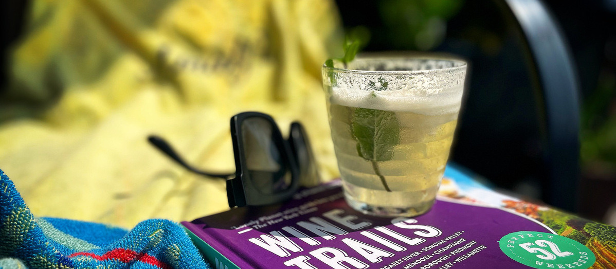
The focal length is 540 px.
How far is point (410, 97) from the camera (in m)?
0.289
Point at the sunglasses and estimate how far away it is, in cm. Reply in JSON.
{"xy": [260, 161], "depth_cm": 34.5}
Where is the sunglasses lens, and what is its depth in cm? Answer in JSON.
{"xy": [265, 156], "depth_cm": 35.2}
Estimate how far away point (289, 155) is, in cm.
36.7
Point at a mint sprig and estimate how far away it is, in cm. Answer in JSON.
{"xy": [368, 119], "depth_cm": 29.7}
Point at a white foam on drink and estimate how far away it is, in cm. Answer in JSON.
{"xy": [401, 85], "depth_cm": 28.6}
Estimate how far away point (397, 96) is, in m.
0.288
